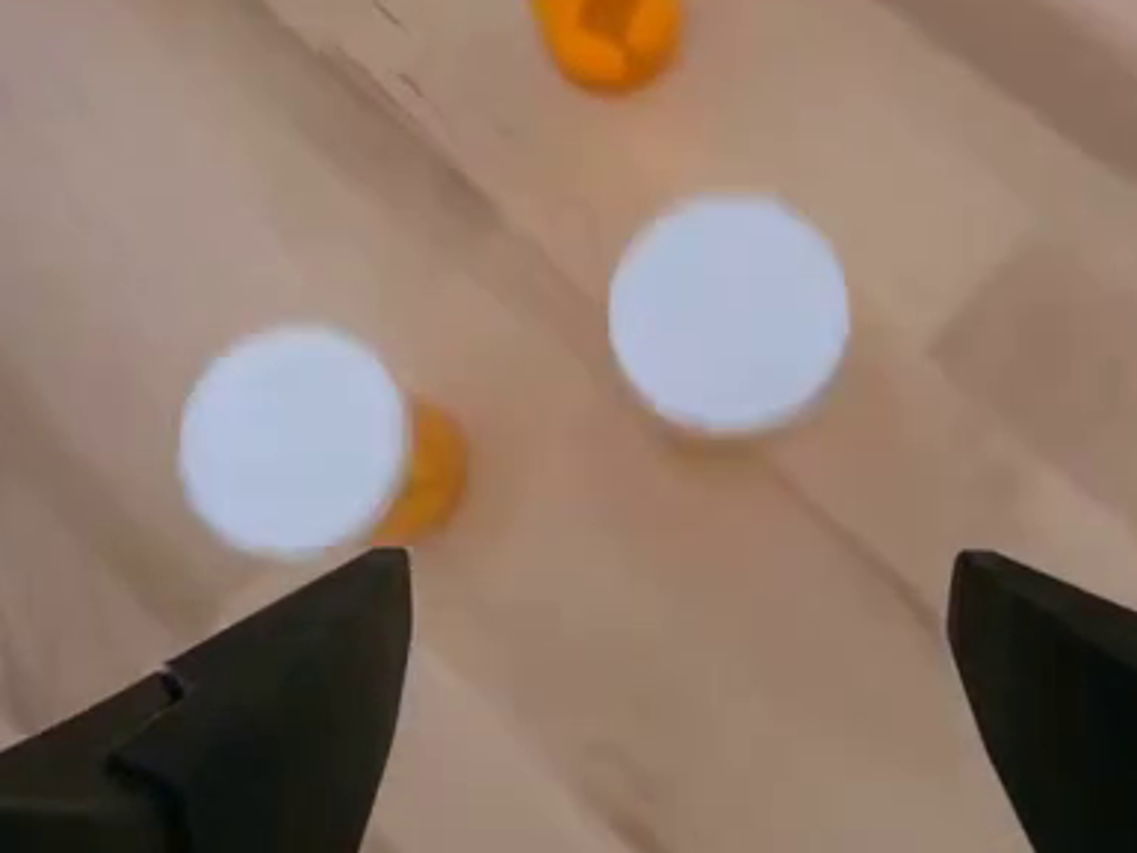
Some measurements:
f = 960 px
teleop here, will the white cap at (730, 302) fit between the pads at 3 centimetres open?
no

